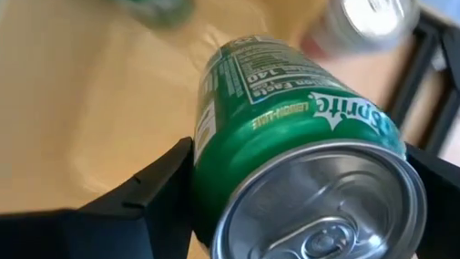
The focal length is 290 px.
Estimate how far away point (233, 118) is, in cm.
7.7
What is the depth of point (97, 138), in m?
0.29
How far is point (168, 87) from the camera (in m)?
0.30
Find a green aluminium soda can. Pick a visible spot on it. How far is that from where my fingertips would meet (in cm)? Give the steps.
Where the fingertips would meet: at (301, 158), depth ≈ 10.9 cm
Green aluminium soda can: at (309, 199), depth ≈ 7.5 cm
Forward = object depth - fingertip depth = 7.5 - 10.9 = -3.4 cm
Right of the fingertips ≈ -0.1 cm
Down from the fingertips ≈ 0.5 cm
Distance = sqrt(forward^2 + right^2 + down^2) = sqrt((-3.4)^2 + (-0.1)^2 + 0.5^2) = 3.4 cm
